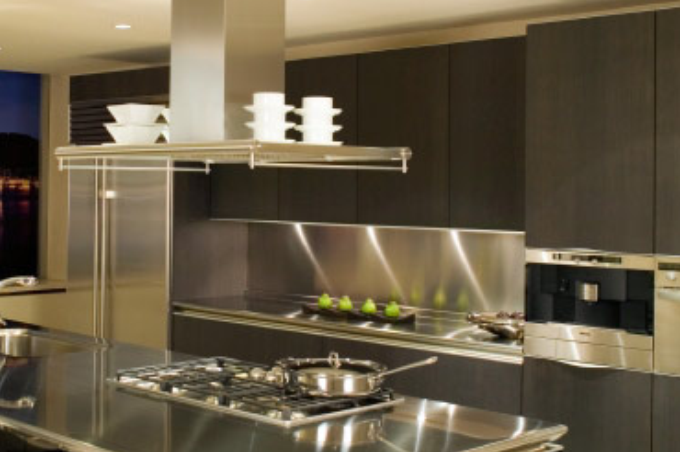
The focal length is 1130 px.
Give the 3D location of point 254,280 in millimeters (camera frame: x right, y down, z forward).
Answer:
(-558, 354, 7321)

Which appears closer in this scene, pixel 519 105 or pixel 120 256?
pixel 519 105

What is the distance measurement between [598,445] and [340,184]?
2.20 metres

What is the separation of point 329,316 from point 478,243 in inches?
35.9

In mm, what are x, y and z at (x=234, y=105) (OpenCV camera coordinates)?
(-365, -408, 3904)

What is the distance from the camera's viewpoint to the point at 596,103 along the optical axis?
4.86 meters

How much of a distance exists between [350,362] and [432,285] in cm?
254

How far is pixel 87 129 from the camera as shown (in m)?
7.68

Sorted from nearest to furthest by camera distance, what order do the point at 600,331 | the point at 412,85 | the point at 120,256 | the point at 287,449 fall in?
the point at 287,449, the point at 600,331, the point at 412,85, the point at 120,256

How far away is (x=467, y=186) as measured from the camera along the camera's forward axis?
5696mm

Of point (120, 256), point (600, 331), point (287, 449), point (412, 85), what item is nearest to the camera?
point (287, 449)

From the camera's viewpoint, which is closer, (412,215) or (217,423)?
(217,423)

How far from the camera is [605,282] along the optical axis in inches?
190

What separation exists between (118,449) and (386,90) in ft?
11.3

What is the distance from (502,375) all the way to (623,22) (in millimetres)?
1601

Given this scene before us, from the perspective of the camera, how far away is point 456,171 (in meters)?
5.74

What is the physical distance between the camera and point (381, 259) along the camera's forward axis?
21.9ft

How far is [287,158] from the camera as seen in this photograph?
3862 mm

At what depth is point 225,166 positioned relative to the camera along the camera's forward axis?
23.1 feet

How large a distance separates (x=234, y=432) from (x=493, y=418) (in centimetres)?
88

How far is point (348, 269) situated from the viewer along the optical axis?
6.86 meters

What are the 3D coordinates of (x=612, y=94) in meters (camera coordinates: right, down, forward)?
(1.11, -0.53, 4.82)

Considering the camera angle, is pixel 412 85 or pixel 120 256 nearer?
pixel 412 85
